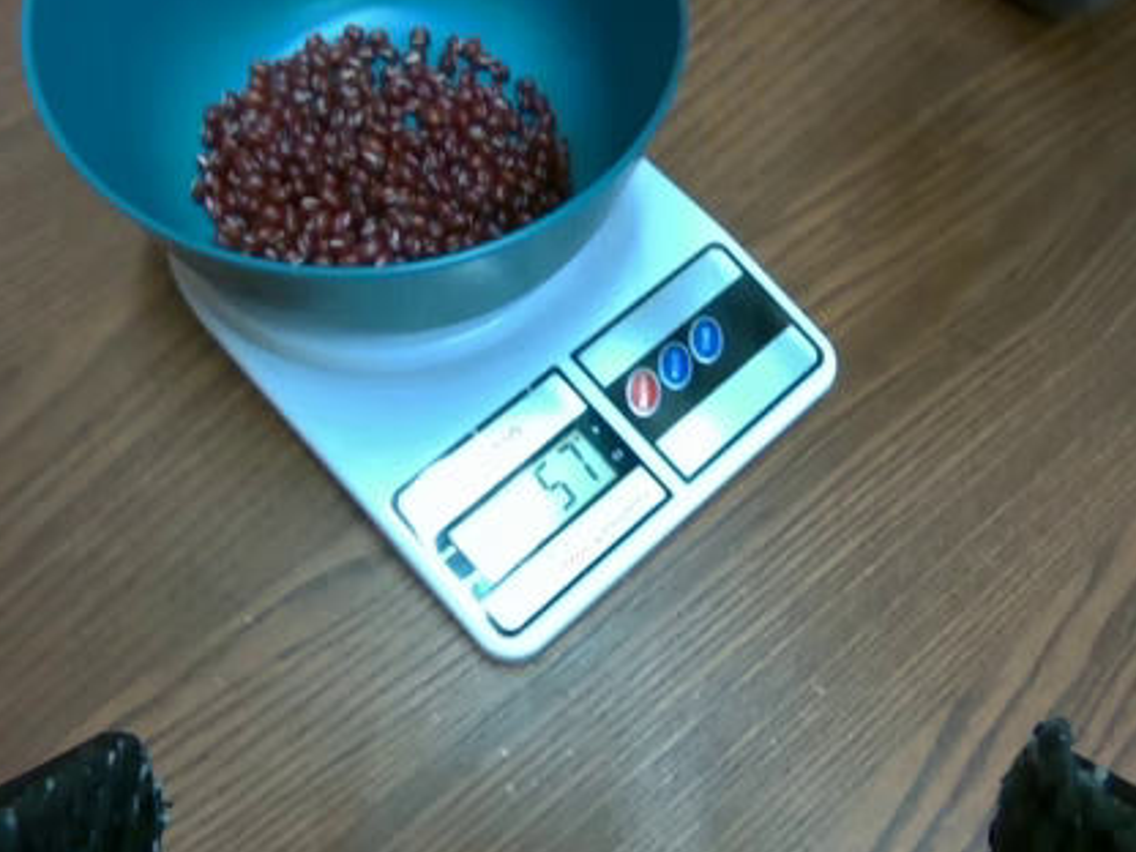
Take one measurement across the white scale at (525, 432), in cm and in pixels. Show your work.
Real span ~ 15.0 cm
Edges: (335, 474), (673, 184)
Apparent span = sqrt((673 - 335)**2 + (474 - 184)**2) = 445 px
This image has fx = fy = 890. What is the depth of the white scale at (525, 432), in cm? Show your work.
Distance = focal length * real span / apparent span = 890 * 15.0 / 445 = 30.0 cm
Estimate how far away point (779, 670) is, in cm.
27.5
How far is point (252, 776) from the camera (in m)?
0.254
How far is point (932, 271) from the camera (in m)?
0.329
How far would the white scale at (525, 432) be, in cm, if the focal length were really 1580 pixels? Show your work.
Distance = focal length * real span / apparent span = 1580 * 15.0 / 445 = 53.3 cm
